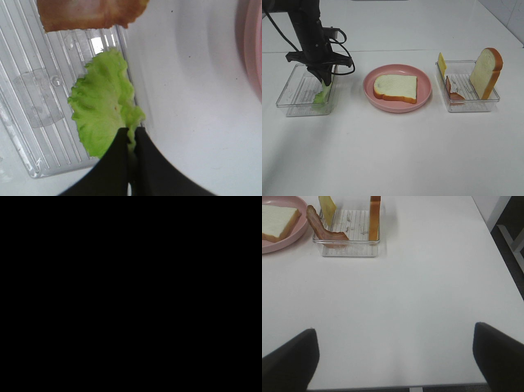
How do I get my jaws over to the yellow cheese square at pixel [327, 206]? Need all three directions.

left by 142 millimeters, then up by 77 millimeters, then forward by 417 millimeters

